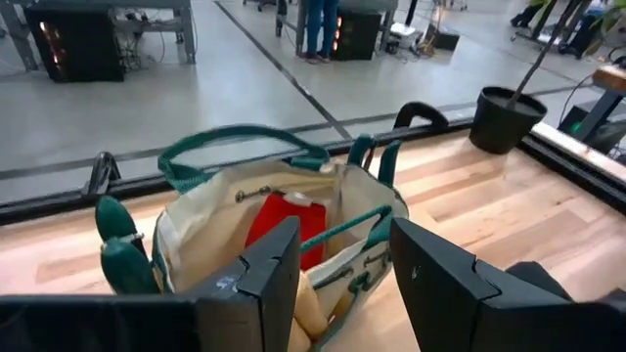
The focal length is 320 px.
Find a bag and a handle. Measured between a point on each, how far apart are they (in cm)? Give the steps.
Bag: pixel (205, 220), depth ≈ 24.1 cm
Handle: pixel (414, 109), depth ≈ 66.1 cm
Offset in the image plane ≈ 34.0 cm
Depth offset = 66.1 - 24.1 = 42.0 cm
Distance = √(offset in the image plane² + depth offset²) = √(34.0² + 42.0²) = 54.0 cm
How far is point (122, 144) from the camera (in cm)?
187.5
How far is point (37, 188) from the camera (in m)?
1.52
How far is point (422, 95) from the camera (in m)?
3.20
